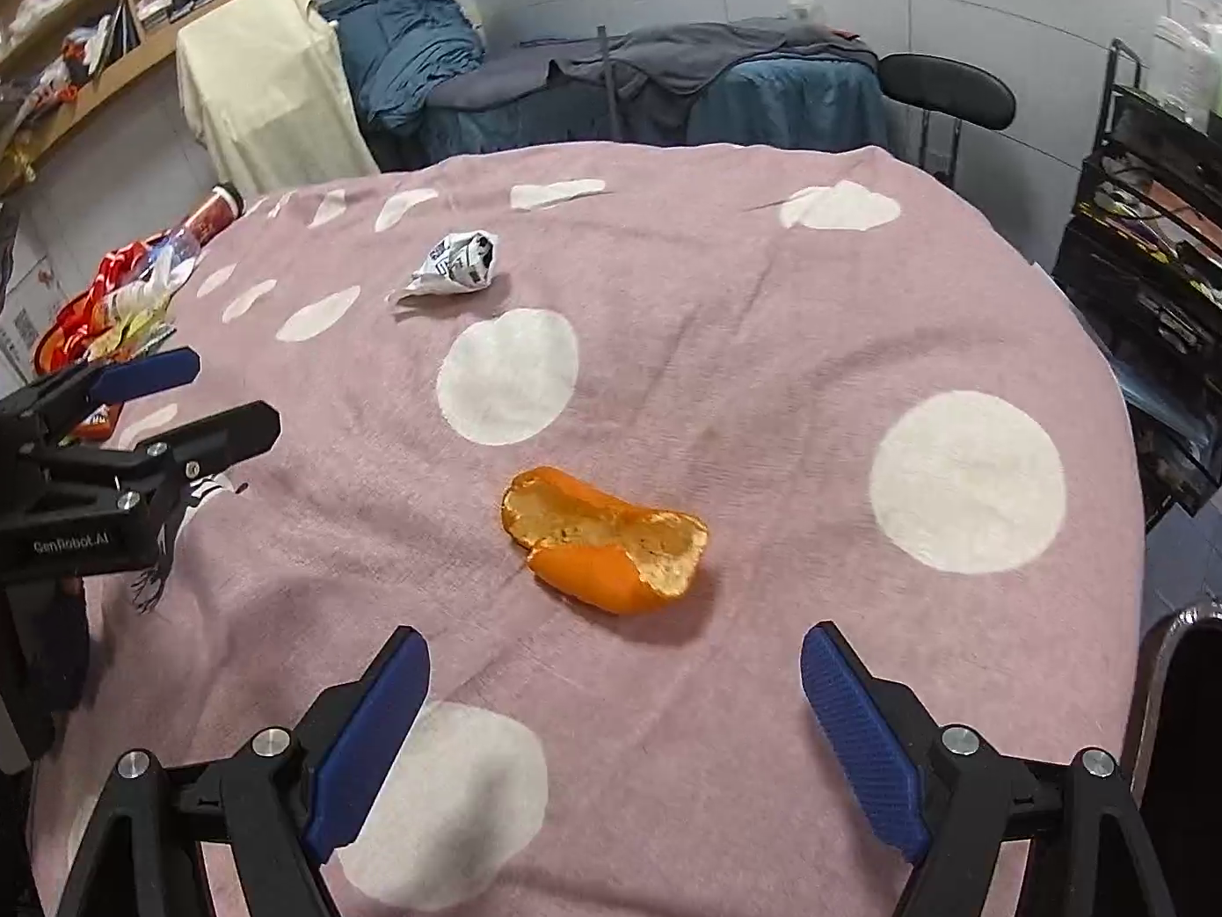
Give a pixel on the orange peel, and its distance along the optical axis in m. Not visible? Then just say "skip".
x=606, y=542, 0.180 m
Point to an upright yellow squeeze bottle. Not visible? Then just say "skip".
skip
